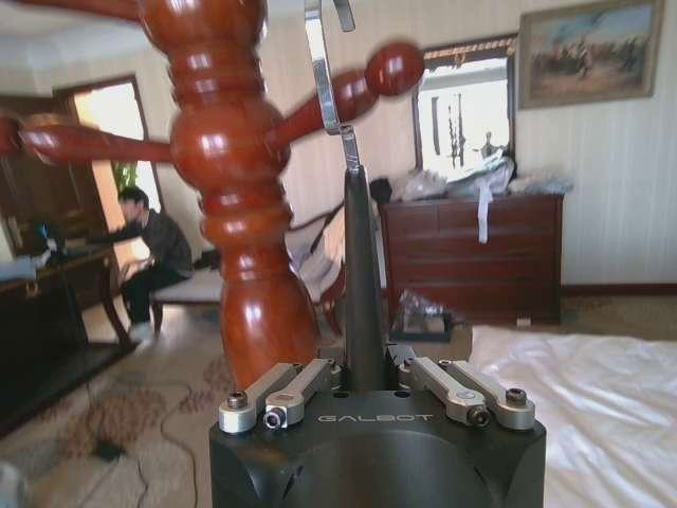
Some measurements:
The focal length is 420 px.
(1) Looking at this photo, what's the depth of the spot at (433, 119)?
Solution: 3.06m
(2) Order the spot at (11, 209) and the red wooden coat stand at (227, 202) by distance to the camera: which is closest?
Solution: the red wooden coat stand at (227, 202)
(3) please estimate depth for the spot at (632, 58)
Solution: 2.68m
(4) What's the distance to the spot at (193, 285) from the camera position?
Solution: 3.31m
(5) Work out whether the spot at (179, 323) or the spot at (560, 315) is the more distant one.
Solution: the spot at (179, 323)
